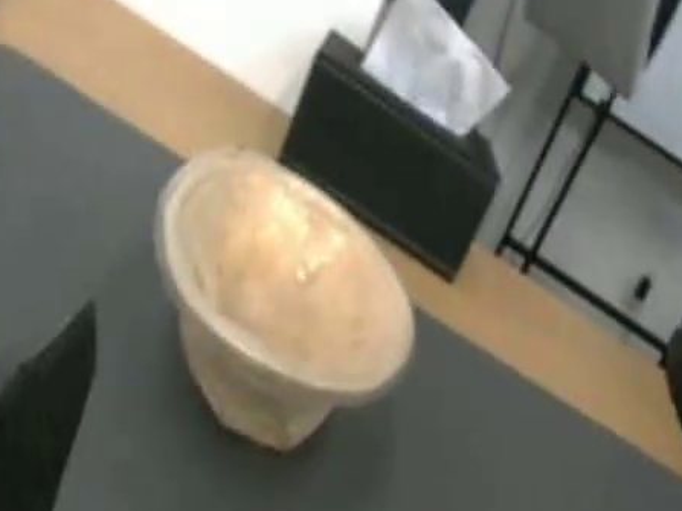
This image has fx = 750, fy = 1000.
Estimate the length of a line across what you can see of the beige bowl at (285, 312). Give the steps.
Real span ≈ 15.9 cm
Edge pixels: (192, 161), (343, 405)
Span in pixels = √((343 − 192)² + (405 − 161)²) = 287 px
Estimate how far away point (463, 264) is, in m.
0.74
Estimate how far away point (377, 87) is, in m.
0.70
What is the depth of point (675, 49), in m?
2.68
